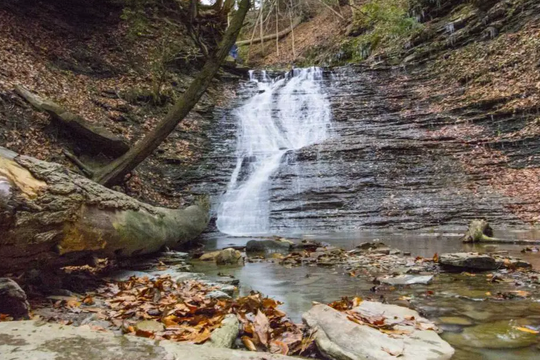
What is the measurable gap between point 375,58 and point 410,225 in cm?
1272

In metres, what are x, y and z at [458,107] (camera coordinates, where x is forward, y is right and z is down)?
(12.98, 6.73, -2.60)

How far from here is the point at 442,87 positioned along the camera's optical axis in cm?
1457

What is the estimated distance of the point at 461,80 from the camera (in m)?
14.2

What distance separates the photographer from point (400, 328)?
8.49ft

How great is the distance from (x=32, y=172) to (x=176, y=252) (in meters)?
3.42

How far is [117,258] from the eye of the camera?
467 centimetres

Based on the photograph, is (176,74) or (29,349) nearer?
(29,349)

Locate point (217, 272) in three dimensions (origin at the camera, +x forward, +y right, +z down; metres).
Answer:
(4.99, -0.73, 1.27)

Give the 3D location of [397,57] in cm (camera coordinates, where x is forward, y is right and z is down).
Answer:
(1800, 636, -609)

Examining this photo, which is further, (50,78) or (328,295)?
(50,78)

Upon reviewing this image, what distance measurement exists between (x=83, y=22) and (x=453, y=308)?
15905 millimetres

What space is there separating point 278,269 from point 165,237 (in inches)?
81.3

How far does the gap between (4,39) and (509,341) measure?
1310 centimetres

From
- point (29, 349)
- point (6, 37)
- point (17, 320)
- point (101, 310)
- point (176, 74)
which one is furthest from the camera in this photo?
point (176, 74)

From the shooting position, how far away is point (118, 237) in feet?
14.1

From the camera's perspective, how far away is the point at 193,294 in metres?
3.47

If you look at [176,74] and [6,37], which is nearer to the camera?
[6,37]

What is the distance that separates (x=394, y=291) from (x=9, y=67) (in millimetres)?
10485

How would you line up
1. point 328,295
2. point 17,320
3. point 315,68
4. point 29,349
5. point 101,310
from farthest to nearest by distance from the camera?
point 315,68, point 328,295, point 101,310, point 17,320, point 29,349

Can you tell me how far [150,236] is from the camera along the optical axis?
525 centimetres

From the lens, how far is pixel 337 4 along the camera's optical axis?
2617cm

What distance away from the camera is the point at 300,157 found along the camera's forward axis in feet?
40.4
